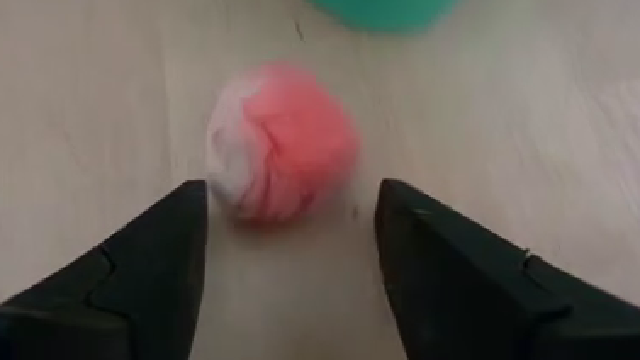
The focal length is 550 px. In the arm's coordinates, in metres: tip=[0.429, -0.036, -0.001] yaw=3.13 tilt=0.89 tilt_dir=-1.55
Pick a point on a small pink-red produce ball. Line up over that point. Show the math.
Small pink-red produce ball: pixel (280, 129)
Where the gripper would land: (290, 203)
Gap right in the image ≈ -0.002 m
Gap up in the image ≈ 0.007 m
Image right, in the arm's axes = (cos(yaw), sin(yaw)) = (cos(3.13), sin(3.13)) = (-1.000, 0.012)
Image up, in the arm's axes = (-sin(yaw), cos(yaw)) = (-0.012, -1.000)
Move = gap right * image right + gap up * image up = -0.002 * (-1.000, 0.012) + 0.007 * (-0.012, -1.000) = (0.002, -0.007) m
Goal = tip + move = (0.429, -0.036) + (0.002, -0.007) = (0.431, -0.043) m
Distance to move = sqrt(0.002^2 + (-0.007)^2) = 0.007 m
Lined up before moving (within 0.02 m)? 0.007 < 0.02, so yes
